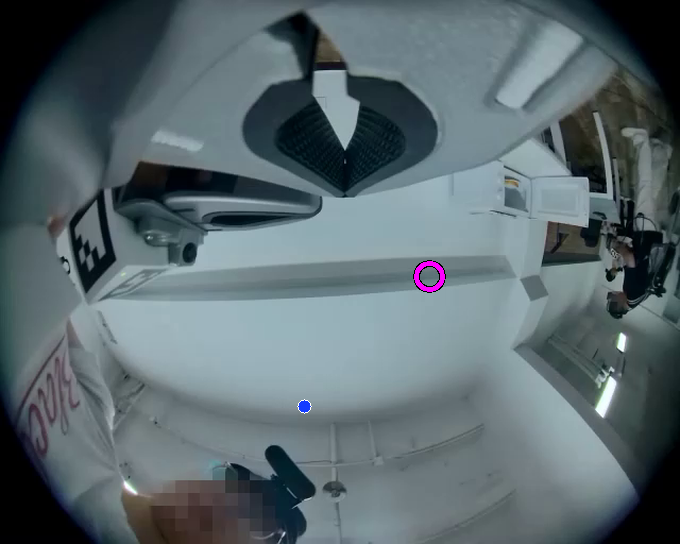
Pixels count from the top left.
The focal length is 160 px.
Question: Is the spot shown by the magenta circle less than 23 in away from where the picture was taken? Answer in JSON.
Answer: {"value": false}

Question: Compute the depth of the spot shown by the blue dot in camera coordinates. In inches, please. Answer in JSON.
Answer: {"value_in": 48.4}

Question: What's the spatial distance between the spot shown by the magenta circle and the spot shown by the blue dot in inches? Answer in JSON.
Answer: {"value_in": 62.0}

